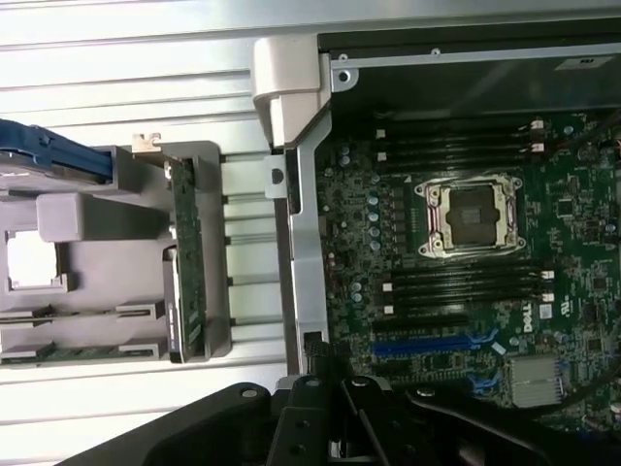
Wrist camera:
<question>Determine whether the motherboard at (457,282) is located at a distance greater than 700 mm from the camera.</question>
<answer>No.</answer>
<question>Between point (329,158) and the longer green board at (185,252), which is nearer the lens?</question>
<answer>The longer green board at (185,252).</answer>
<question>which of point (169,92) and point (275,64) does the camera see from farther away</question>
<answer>Point (169,92).</answer>
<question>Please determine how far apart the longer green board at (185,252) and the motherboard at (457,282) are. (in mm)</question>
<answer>244 mm.</answer>
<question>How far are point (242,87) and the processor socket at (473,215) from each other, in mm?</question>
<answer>251 mm.</answer>
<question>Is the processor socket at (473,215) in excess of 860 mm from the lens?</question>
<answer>No.</answer>
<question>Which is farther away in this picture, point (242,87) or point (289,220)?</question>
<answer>Point (242,87).</answer>
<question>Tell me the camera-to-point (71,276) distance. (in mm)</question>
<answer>357 mm.</answer>
